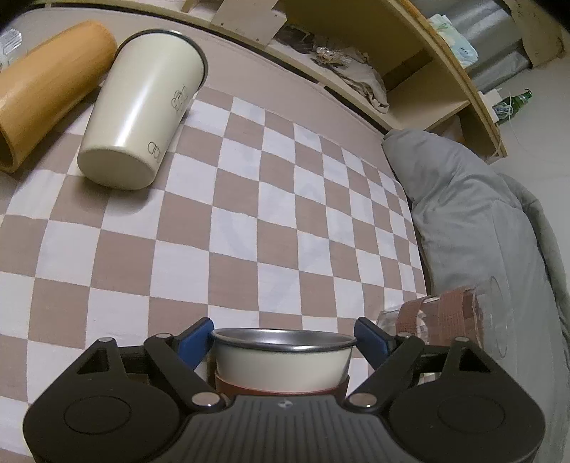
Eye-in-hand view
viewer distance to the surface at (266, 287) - 21 centimeters
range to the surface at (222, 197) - 21 centimeters
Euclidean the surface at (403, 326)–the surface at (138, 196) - 26 centimeters
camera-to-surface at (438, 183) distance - 52 centimeters
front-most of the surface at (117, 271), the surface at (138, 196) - the surface at (117, 271)
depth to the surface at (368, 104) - 60 centimeters
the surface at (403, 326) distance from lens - 24 centimeters
